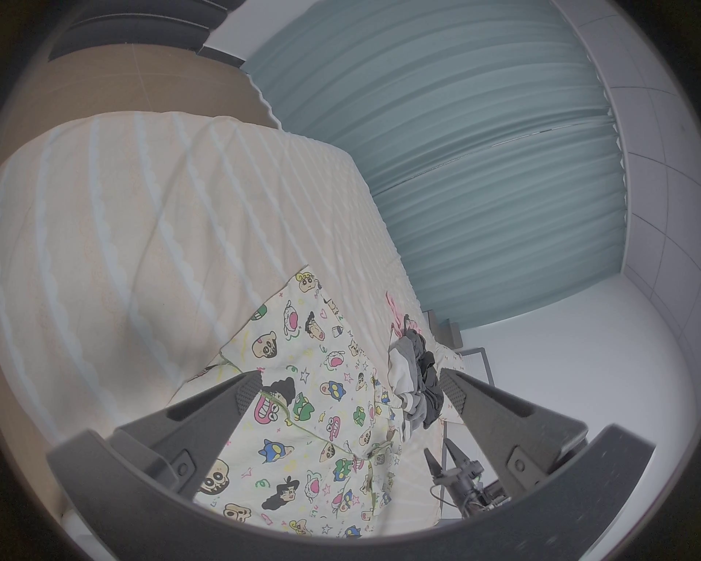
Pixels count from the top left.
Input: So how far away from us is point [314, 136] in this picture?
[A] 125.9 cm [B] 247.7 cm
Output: A
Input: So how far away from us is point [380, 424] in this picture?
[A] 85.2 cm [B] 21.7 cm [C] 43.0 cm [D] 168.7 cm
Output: C
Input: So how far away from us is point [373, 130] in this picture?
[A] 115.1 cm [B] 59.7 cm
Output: A
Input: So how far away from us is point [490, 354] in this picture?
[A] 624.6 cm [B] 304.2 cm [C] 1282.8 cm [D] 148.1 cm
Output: D
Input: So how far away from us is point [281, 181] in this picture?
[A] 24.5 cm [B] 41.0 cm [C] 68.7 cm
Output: B
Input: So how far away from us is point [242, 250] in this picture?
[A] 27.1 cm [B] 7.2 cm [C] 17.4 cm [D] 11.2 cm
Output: A
